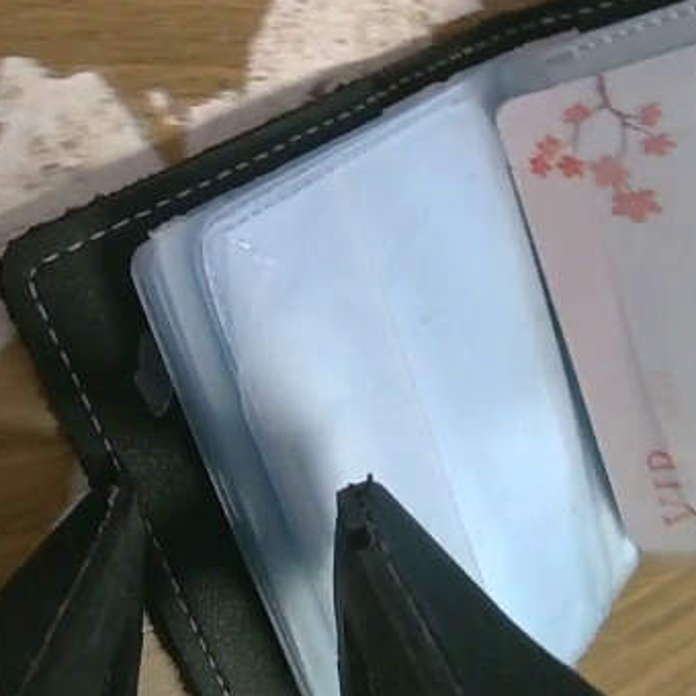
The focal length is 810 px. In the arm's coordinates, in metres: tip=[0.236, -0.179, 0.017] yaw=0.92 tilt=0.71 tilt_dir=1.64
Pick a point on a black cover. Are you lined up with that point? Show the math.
Black cover: at (195, 566)
Where the gripper would land if it went straight down: (238, 536)
Gap right in the picture ≈ -0.004 m
Gap up in the picture ≈ -0.003 m
Picture right, in the arm's axes = (cos(yaw), sin(yaw)) = (cos(0.92), sin(0.92)) = (0.606, 0.796)
Picture up, in the arm's axes = (-sin(yaw), cos(yaw)) = (-0.796, 0.606)
Move = gap right × picture right + gap up × picture up = -0.004 × (0.606, 0.796) + (-0.003) × (-0.796, 0.606) = (0.000, -0.005) m
New position = tip + move = (0.236, -0.179) + (0.000, -0.005) = (0.236, -0.184) m
Length of the move = √(0.000² + (-0.005)²) = 0.005 m
Lined up (within 0.02 m)? 0.005 < 0.02, so yes
